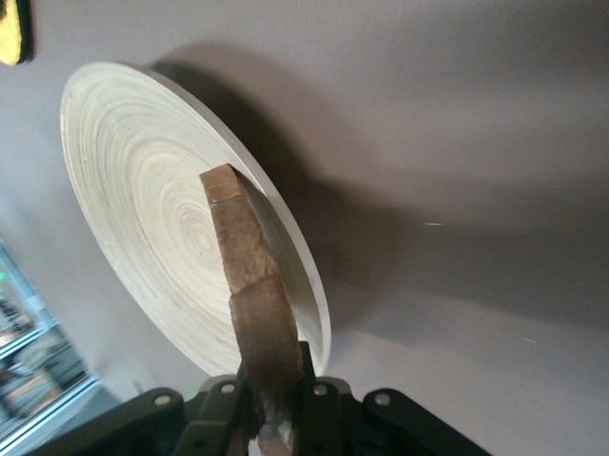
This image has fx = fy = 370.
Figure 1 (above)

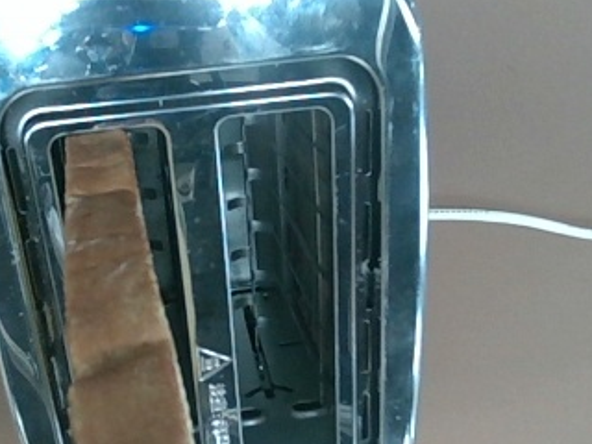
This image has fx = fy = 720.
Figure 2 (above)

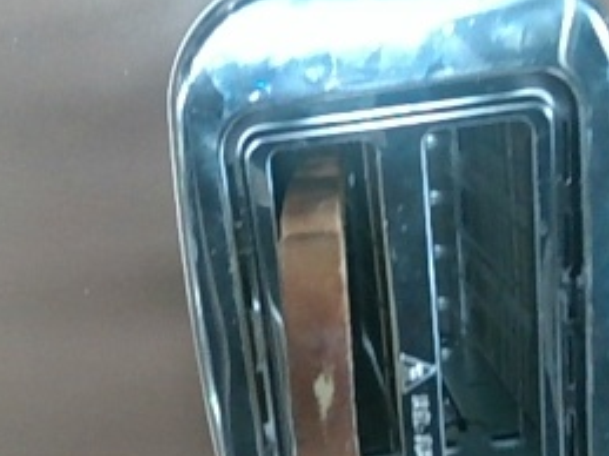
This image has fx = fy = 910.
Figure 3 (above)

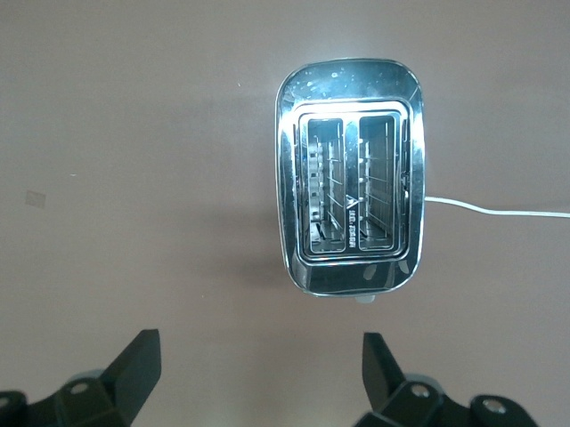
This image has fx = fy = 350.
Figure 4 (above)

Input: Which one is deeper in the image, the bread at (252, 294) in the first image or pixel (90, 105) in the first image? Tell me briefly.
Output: Pixel (90, 105) in the first image, I'd say.
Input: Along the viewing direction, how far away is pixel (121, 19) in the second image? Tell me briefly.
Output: Close to 20.3cm.
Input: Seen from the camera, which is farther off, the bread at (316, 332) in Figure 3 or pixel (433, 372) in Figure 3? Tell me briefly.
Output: Farther: pixel (433, 372) in Figure 3
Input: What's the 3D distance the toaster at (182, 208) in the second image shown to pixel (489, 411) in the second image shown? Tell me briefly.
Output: It comes to 35.9cm.
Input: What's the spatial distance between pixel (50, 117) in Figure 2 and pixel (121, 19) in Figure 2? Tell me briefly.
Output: approx 3.6cm
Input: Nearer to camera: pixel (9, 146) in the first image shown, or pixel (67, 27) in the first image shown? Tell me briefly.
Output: Pixel (67, 27) in the first image shown is nearer.
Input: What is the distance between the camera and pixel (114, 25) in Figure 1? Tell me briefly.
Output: Pixel (114, 25) in Figure 1 sits about 27.2cm away.
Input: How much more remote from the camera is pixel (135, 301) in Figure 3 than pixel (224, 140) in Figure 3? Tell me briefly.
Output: 20.0cm, approximately.
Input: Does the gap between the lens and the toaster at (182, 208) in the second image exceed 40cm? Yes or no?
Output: no
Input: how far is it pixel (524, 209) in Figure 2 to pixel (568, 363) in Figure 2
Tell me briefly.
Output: Roughly 12.4cm.
